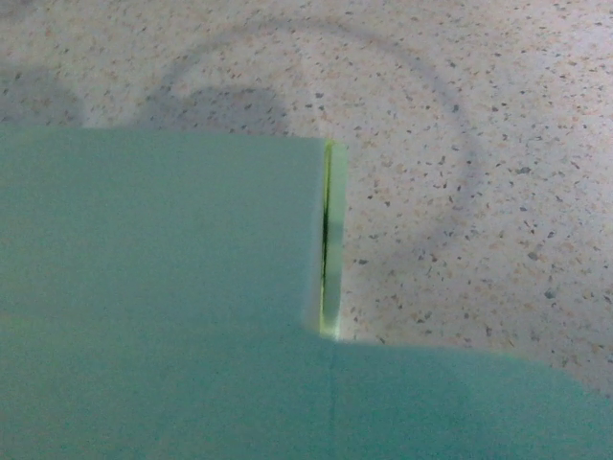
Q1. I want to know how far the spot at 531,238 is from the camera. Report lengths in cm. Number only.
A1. 16.5

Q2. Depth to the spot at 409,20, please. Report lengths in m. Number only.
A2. 0.224

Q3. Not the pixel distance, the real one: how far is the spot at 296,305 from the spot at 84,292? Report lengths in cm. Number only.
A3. 6.4

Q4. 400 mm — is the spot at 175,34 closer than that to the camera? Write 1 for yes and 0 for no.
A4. 1

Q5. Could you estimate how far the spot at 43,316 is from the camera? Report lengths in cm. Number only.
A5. 11.0

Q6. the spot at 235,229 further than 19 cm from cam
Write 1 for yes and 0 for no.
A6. 0

